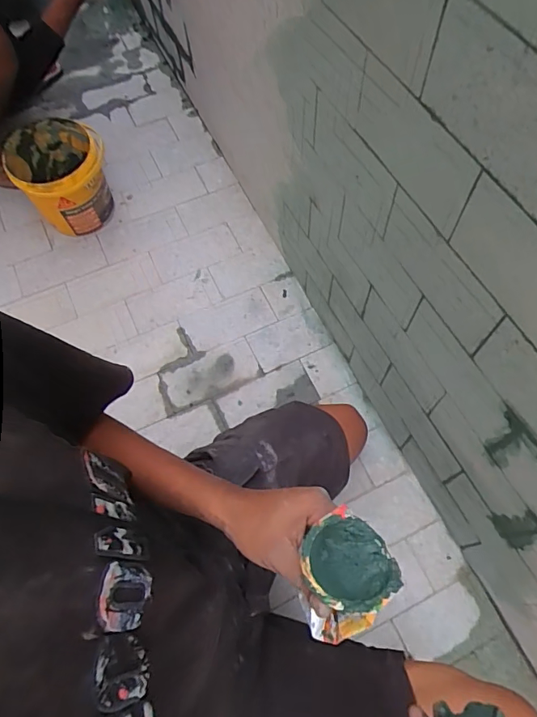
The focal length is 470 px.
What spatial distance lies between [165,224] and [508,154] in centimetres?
100.8

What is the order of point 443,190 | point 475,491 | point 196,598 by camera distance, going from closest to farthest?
point 196,598 < point 443,190 < point 475,491

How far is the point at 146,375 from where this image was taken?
1031 mm

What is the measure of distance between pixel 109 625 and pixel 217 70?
1.27 m

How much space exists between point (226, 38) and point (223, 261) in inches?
19.05

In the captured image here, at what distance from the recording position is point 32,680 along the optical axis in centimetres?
21.5

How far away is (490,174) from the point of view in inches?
16.28

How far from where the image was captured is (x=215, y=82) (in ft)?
4.07

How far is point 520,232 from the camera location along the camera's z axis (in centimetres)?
41.3

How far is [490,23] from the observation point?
0.35 metres

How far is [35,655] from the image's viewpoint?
0.22 metres

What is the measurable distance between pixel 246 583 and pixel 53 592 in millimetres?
370

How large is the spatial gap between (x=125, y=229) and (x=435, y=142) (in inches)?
38.40

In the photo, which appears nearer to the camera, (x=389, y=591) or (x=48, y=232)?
(x=389, y=591)

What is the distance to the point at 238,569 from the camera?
57.0cm

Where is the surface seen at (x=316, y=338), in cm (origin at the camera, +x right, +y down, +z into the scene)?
(10.8, -4.5, 105.4)

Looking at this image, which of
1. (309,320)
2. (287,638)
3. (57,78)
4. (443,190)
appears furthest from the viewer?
(57,78)

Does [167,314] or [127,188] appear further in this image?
[127,188]

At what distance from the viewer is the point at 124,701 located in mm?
257

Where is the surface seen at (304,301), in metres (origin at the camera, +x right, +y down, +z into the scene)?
(0.084, -0.133, 1.093)

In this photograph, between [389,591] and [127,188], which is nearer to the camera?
[389,591]

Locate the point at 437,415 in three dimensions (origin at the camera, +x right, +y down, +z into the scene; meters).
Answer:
(0.257, 0.086, 0.707)

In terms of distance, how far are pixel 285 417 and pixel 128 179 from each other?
35.62 inches
